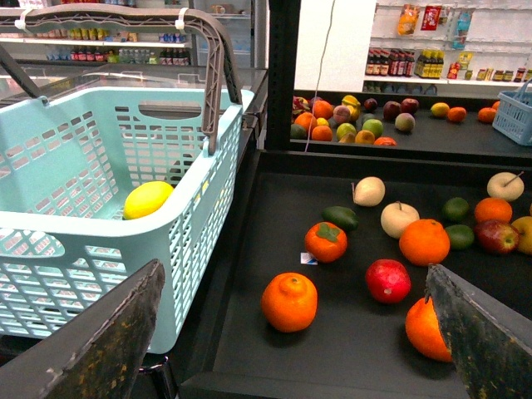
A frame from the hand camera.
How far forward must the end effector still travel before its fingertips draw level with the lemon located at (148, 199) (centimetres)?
33.6 cm
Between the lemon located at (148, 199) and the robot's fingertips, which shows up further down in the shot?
The robot's fingertips
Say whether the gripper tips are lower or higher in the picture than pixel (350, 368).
Higher
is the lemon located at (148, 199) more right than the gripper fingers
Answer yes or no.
No
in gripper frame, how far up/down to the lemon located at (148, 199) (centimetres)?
Down by 16.5 cm
